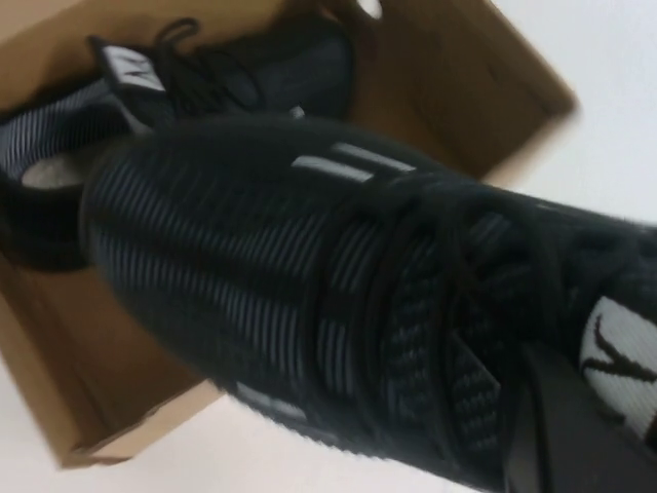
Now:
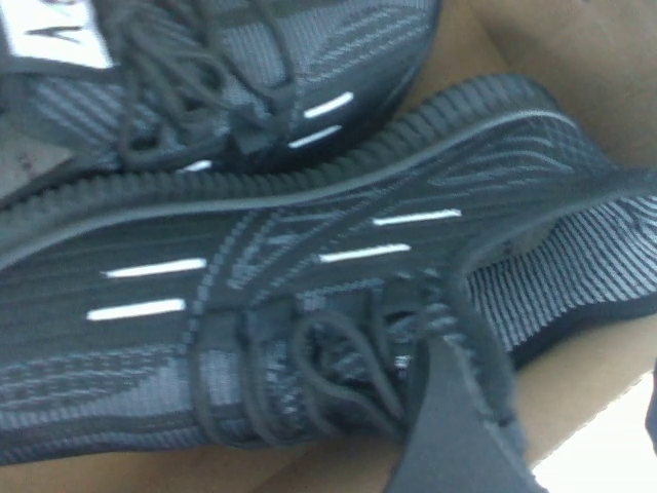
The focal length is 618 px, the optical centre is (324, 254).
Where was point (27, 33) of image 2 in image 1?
[124, 74]
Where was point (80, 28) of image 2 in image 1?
[147, 72]
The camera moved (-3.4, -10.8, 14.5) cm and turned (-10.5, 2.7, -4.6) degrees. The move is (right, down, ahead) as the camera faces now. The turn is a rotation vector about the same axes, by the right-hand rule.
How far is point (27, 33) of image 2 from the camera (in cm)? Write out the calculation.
Match in image 1: (124, 74)
Lens distortion: small
Without the rotation = (124, 74) rotated by (10.5, -2.7, 4.6) degrees = (96, -80)
Shift in y = -80 - 33 = -113 px
Pixels from centre = -80 - 254 = -334 px
Depth = (focal length * move down - pixels from centre * move ahead) / shift = (618 * (-10.8) - (-334) * 14.5) / (-113) = (-6674.4 - (-4843)) / (-113) = -1831.4 / (-113) = 16.2 cm
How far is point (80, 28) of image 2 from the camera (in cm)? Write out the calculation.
Match in image 1: (147, 72)
Lens distortion: small
Without the rotation = (147, 72) rotated by (10.5, -2.7, 4.6) degrees = (121, -80)
Shift in y = -80 - 28 = -108 px
Pixels from centre = -80 - 254 = -334 px
Depth = (focal length * move down - pixels from centre * move ahead) / shift = (618 * (-10.8) - (-334) * 14.5) / (-108) = (-6674.4 - (-4843)) / (-108) = -1831.4 / (-108) = 17.0 cm
